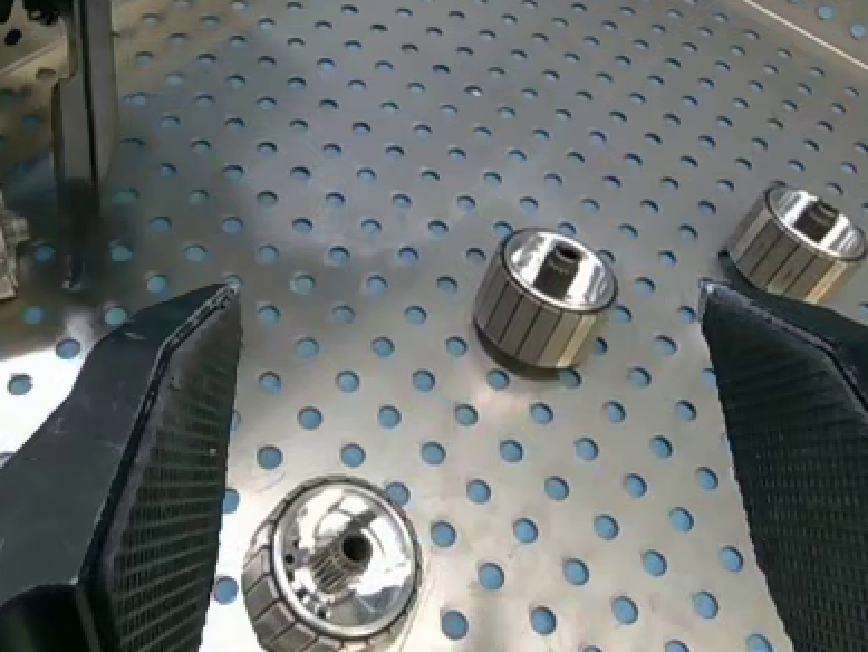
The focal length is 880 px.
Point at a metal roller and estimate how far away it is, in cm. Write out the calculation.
Pixel: (545, 293)
Endpoints: (517, 363), (570, 240)
Size in pixels = √((570 - 517)² + (363 - 240)²) = 134 px
True size ≈ 3.7 cm
Depth = focal length × true size / size in pixels = 880 × 3.7 / 134 = 24.3 cm
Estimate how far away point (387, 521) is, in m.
0.20
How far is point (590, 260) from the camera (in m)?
0.25
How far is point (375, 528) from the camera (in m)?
0.19
